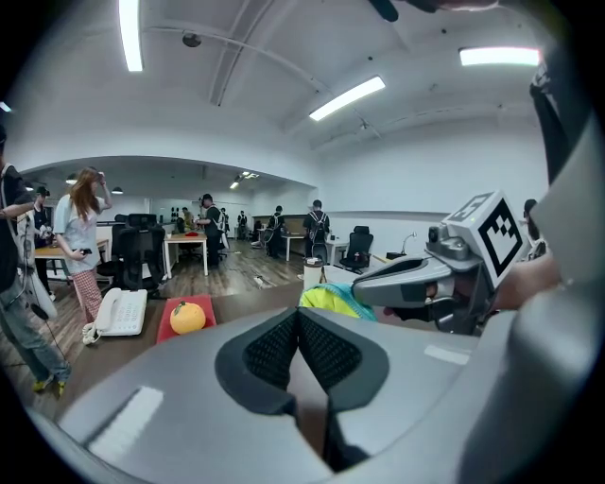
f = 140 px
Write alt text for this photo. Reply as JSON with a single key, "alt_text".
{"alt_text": "Fisheye view from a gripper over a desk with a telephone and a round orange object on a red cloth, with people standing in a large office behind."}
between pixel x=231, y=193 and the point near x=331, y=301 which is further from camera
pixel x=231, y=193
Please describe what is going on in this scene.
A wide-angle camera looks past dark gripper jaws towards a desk in a large white-walled room. Several people are standing around the room, some of them near tables, with office chairs among them. Bright strip lights hang from the ceiling.
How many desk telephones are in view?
Just one.
Of the two, pixel x=252, y=233 and pixel x=189, y=307, which one is farther back?
pixel x=252, y=233
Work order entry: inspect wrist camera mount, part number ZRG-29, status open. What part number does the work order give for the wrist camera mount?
The part number given is ZRG-29.
What is the distance between the camera and pixel x=365, y=258 (m)? Leave out the unit.
2.69
